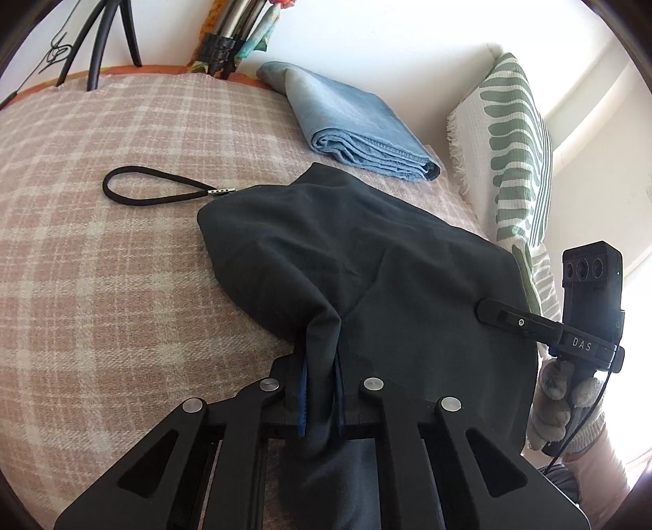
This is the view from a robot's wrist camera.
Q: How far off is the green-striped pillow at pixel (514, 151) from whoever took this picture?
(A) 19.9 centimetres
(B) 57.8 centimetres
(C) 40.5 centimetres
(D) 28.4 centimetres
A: (C)
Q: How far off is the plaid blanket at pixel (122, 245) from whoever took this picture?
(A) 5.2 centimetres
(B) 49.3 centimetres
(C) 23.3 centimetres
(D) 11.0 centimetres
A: (D)
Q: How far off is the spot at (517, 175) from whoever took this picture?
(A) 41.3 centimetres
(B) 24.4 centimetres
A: (A)
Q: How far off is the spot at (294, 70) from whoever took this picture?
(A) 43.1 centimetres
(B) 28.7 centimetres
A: (B)
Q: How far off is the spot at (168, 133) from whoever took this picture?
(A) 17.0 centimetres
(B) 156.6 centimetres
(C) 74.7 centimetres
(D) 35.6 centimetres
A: (A)
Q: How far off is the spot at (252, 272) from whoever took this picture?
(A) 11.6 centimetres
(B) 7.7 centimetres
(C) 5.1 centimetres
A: (A)
